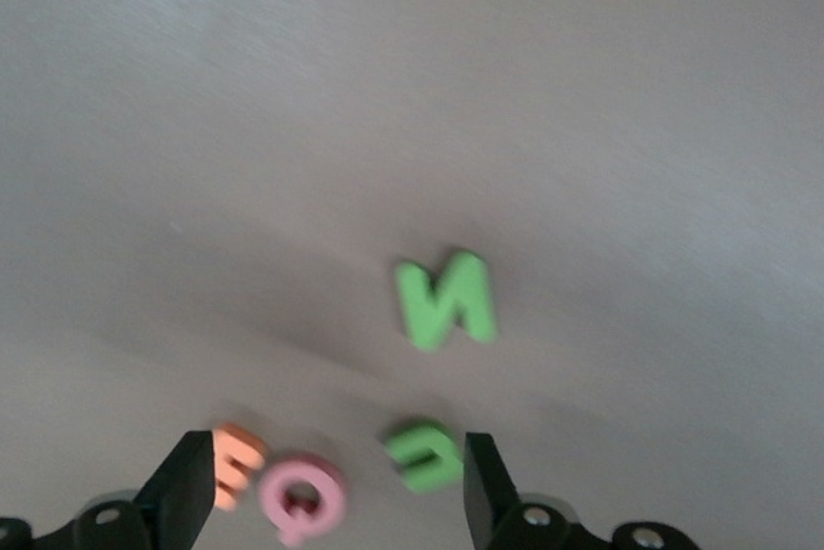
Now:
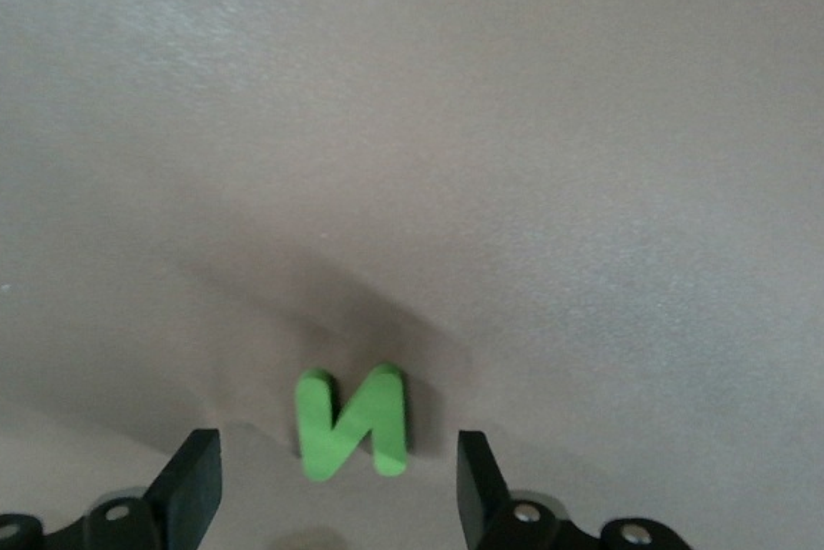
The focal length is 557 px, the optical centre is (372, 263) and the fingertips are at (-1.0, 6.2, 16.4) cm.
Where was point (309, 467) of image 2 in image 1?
[417, 337]
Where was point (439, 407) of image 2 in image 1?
[520, 287]
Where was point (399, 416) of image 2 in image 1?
[487, 296]
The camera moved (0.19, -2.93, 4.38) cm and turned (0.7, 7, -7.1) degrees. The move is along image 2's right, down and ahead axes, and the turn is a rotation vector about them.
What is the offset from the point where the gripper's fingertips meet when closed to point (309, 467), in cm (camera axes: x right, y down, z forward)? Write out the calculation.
In image 1: (417, 337)
Lens distortion: small
Corrected for the turn = (417, 337) rotated by (-0.7, -7, 7.1) degrees = (339, 345)
Shift in y = 345 - 467 = -122 px
Pixels from centre = 345 - 263 = 82 px
Depth = (focal length · move down - pixels from centre · move ahead) / shift = (557 · (-2.93) - 82 · 4.38) / (-122) = (-1632.01 - 359.16) / (-122) = -1991.17 / (-122) = 16.3 cm
Right of the camera = (x - centre x) · depth / focal length = (309 - 372) · 16.3 / 557 = -1.8 cm
Down from the camera = (y - centre y) · depth / focal length = (467 - 263) · 16.3 / 557 = 6.0 cm
From the fingertips = (right, down, depth) - fingertips = (-1.8, 6.0, 16.3) - (-1.0, 6.2, 16.4) = (-0.8, -0.2, -0.1) cm
Between the fingers? yes
